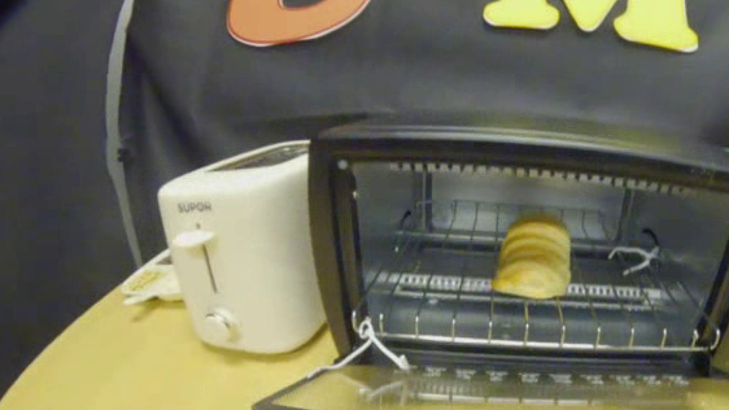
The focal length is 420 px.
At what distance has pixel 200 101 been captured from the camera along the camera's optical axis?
718 millimetres

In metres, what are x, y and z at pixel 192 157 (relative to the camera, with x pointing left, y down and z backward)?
(0.325, -0.117, -0.744)

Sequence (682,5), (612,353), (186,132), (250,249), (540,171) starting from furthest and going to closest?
(186,132), (682,5), (250,249), (612,353), (540,171)

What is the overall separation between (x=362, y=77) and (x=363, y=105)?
5.3 cm

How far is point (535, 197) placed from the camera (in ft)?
1.352

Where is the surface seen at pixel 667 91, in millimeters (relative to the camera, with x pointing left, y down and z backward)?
(-422, -232, -512)

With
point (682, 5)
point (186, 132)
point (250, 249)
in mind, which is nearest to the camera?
point (250, 249)

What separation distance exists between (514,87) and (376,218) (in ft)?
1.317

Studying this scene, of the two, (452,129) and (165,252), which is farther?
(165,252)

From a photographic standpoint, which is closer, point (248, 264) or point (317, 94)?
point (248, 264)

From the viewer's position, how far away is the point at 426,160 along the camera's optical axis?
0.220 meters

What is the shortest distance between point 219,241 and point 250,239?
26mm

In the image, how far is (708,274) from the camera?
0.205m

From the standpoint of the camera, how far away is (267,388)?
0.967ft

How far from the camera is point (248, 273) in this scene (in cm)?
30.5

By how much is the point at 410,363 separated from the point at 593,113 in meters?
0.493

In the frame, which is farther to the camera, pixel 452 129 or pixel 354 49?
pixel 354 49

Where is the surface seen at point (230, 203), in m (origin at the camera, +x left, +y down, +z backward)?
(0.096, -0.007, -0.293)

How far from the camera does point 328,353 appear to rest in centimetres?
33.0

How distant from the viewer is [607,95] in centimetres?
54.1

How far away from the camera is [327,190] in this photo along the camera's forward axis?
9.64 inches

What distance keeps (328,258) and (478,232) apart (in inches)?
8.43

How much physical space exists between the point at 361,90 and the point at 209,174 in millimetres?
356
